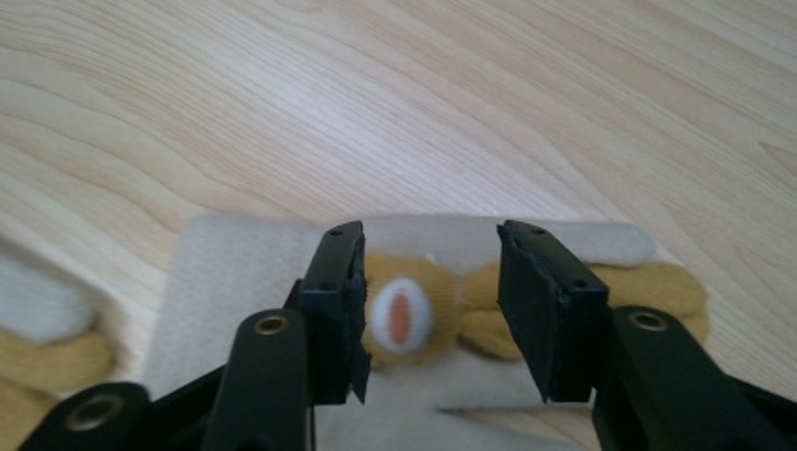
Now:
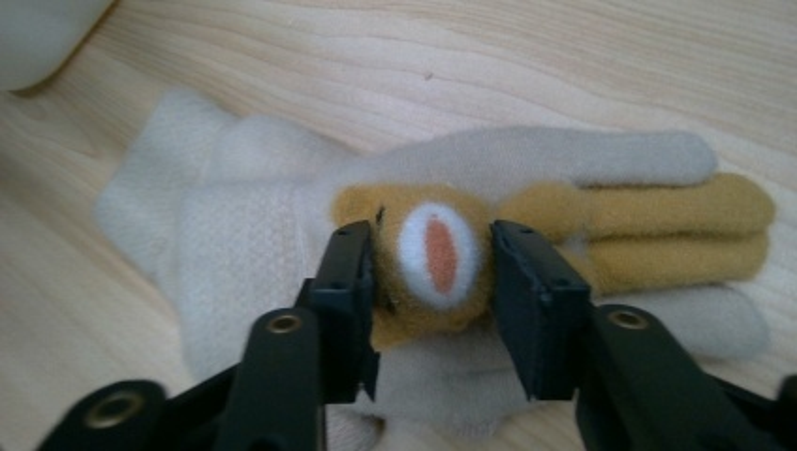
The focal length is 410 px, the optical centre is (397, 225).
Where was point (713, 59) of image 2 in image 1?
[318, 158]
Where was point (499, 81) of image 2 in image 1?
[131, 150]
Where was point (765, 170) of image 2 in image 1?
hidden
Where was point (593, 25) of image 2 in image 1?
[231, 109]
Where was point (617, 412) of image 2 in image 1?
on the gripper
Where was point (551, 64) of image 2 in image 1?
[183, 141]
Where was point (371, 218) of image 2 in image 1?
moved
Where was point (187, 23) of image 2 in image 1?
out of view
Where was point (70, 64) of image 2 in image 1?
out of view
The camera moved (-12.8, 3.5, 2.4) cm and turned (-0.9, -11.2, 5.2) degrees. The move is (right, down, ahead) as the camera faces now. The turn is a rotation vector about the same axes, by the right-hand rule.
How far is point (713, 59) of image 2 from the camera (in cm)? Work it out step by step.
In image 1: (318, 158)
Lens distortion: small
With the camera's turn undone = (318, 158) rotated by (0.9, 11.2, -5.2) degrees = (393, 156)
Parallax in x = 393 - 713 = -320 px
Pixels from centre = 393 - 397 = -4 px
Depth = (focal length * move right - pixels from centre * move ahead) / parallax = (410 * (-12.8) - (-4) * 2.4) / (-320) = (-5248 - (-9.6)) / (-320) = -5238.4 / (-320) = 16.4 cm
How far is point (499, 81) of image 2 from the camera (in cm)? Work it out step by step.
In image 1: (131, 150)
Lens distortion: small
With the camera's turn undone = (131, 150) rotated by (0.9, 11.2, -5.2) degrees = (227, 170)
Parallax in x = 227 - 499 = -272 px
Pixels from centre = 227 - 397 = -170 px
Depth = (focal length * move right - pixels from centre * move ahead) / parallax = (410 * (-12.8) - (-170) * 2.4) / (-272) = (-5248 - (-408)) / (-272) = -4840 / (-272) = 17.8 cm
